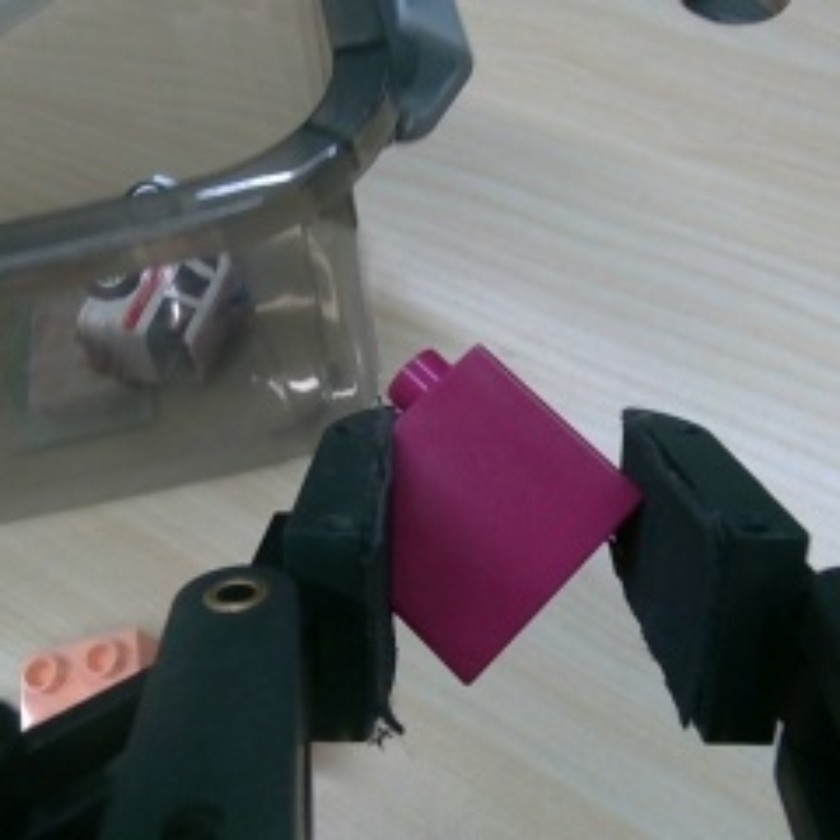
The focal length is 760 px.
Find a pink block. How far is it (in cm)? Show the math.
Pixel: (512, 498)
Opposite edges: (395, 439), (556, 590)
Apparent span = √((556 - 395)² + (590 - 439)²) = 221 px
Actual span ≈ 2.7 cm
Distance = focal length · actual span / apparent span = 760 · 2.7 / 221 = 9.3 cm
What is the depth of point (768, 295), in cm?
26.1
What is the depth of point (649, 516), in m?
0.091
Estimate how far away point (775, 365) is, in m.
0.248
